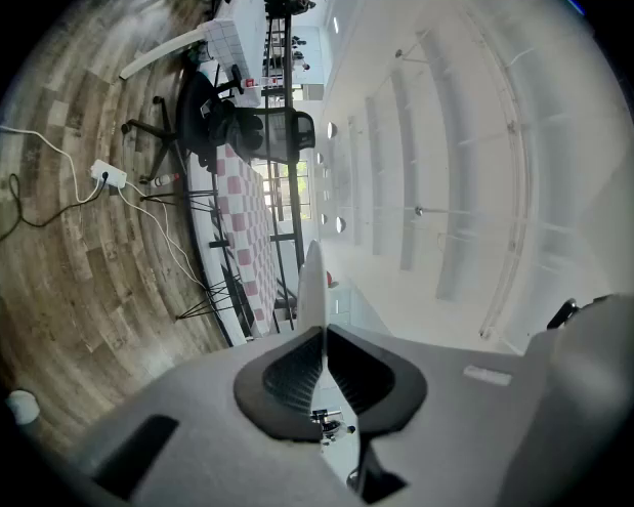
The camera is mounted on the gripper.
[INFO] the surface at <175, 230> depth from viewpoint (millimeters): 1055
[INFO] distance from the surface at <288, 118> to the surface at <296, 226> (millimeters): 968
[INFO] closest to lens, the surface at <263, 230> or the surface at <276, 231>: surface at <263, 230>
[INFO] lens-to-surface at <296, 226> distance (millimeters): 1474
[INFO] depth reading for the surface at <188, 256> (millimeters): 1216
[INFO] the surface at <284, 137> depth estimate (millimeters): 1069
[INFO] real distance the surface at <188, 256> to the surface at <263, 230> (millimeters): 814
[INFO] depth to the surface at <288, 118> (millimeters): 1024
